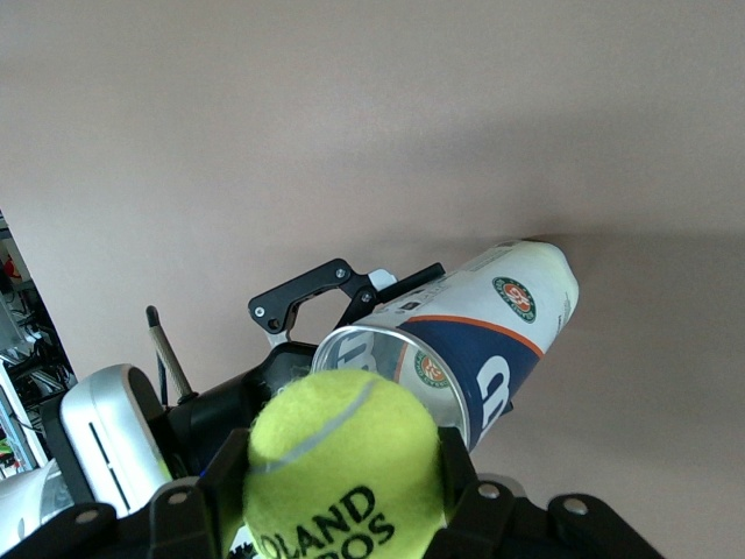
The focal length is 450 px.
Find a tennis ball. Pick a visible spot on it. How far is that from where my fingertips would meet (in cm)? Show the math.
Where the fingertips would meet: at (345, 445), depth ≈ 16.4 cm
Tennis ball: at (342, 486), depth ≈ 11.6 cm
Forward = object depth - fingertip depth = 11.6 - 16.4 = -4.8 cm
Right of the fingertips ≈ 0.2 cm
Down from the fingertips ≈ -0.7 cm
Straight-line distance = √(forward² + right² + down²) = √((-4.8)² + 0.2² + (-0.7)²) = 4.9 cm
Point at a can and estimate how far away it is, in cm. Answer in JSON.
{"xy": [463, 338], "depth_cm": 19.1}
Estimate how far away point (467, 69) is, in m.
0.324
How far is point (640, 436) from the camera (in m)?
0.342
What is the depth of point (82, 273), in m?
0.905
